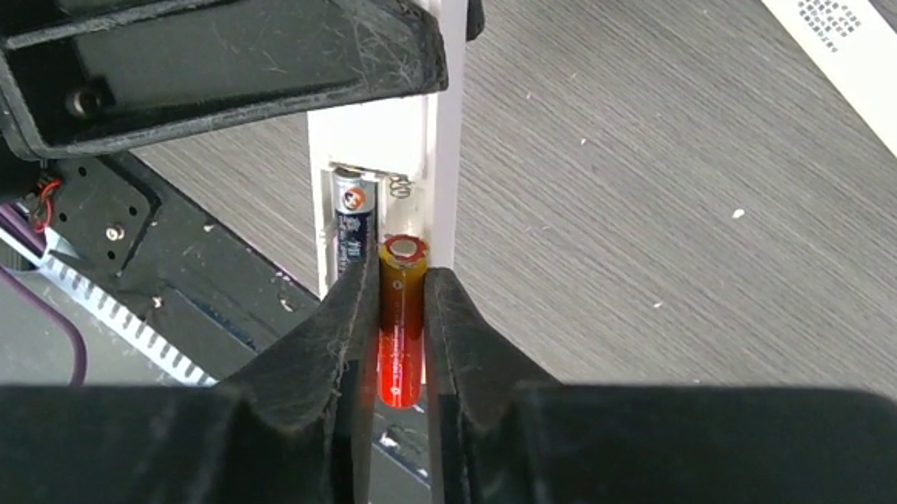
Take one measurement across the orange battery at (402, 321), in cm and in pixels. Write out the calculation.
Real size ~ 4.0 cm
Opposite edges: (401, 407), (404, 235)
Size in pixels = sqrt((404 - 401)**2 + (407 - 235)**2) = 172 px
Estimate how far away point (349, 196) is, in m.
0.149
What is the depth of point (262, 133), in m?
0.375
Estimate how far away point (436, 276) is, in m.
0.132
